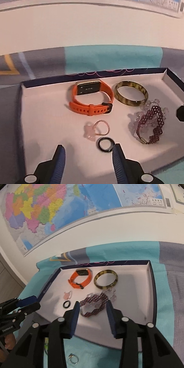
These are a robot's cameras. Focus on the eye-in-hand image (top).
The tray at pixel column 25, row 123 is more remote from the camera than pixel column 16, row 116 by 1.1 in.
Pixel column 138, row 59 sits 14.5 in from the camera.
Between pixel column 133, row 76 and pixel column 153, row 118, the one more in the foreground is pixel column 153, row 118.
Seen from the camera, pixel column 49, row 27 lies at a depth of 11.3 in.
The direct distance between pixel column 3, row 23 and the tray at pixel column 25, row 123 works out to 7.8 in.
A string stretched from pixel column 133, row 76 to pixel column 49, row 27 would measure 7.5 in.
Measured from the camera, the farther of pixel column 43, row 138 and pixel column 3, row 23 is pixel column 3, row 23.
